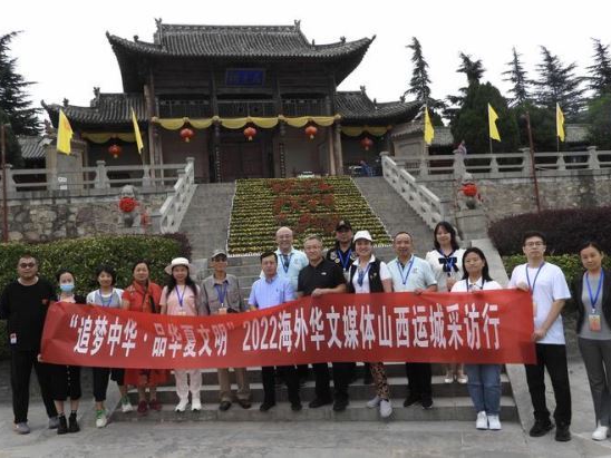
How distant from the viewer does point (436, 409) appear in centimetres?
490

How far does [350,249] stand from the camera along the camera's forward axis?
5.50 meters

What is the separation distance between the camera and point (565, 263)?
284 inches

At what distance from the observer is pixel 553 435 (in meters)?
4.32

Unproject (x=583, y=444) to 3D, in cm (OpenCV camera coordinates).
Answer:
(225, 174, 411)

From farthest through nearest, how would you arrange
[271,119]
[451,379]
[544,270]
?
1. [271,119]
2. [451,379]
3. [544,270]

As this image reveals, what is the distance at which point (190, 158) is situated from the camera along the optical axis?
59.3ft

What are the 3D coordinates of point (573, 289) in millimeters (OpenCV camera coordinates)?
(2271, 510, 4299)

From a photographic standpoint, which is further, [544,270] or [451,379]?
[451,379]

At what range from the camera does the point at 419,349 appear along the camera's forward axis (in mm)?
4930

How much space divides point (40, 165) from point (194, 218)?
14.9m

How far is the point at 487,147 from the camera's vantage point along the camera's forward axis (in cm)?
2535

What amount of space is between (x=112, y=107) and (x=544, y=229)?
23.1m

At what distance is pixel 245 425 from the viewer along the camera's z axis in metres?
5.03

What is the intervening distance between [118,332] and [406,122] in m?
23.6

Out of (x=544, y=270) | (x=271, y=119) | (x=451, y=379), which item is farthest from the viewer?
(x=271, y=119)

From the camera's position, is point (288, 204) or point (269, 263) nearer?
point (269, 263)

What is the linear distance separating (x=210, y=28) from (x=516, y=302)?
27.9m

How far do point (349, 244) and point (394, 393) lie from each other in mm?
1631

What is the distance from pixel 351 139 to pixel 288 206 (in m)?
12.6

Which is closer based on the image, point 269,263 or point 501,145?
point 269,263

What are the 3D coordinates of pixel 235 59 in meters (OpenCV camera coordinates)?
(-3.32, -8.07, 24.35)

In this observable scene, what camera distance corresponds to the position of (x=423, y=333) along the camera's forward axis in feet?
16.3
